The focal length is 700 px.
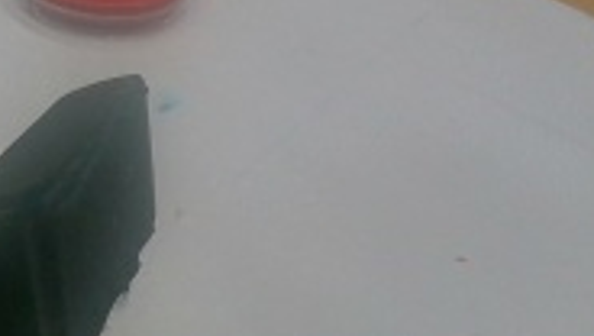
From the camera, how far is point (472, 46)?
0.374 m

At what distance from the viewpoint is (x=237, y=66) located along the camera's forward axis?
31.6 cm

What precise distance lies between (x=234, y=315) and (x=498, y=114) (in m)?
0.174

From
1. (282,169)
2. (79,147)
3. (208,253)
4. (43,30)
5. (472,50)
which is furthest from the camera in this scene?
(472,50)

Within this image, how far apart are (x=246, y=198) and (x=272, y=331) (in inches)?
2.18

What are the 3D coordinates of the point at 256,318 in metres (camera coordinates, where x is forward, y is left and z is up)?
(0.219, 0.012, -0.045)

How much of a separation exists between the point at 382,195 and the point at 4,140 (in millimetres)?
139

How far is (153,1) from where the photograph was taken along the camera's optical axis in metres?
0.316

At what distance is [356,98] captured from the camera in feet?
1.038

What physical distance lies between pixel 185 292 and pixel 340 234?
6.0cm

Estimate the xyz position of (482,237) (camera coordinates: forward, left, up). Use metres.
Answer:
(0.264, -0.070, -0.026)

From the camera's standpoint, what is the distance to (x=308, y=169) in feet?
0.899

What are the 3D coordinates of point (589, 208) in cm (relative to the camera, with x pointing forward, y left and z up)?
(29.0, -12.2, -1.7)

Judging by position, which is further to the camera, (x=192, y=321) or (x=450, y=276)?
(x=450, y=276)

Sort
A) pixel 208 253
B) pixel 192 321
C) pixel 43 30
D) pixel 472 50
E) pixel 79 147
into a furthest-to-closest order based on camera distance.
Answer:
pixel 472 50 → pixel 43 30 → pixel 208 253 → pixel 192 321 → pixel 79 147

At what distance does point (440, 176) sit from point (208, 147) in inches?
3.72

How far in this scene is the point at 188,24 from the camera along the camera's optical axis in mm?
334

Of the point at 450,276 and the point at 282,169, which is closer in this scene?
the point at 450,276

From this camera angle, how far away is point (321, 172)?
0.274 metres

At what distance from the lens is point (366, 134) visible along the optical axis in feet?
0.976

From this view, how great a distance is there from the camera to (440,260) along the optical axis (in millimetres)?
252

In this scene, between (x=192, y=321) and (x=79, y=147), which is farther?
(x=192, y=321)

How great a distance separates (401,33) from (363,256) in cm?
16.3
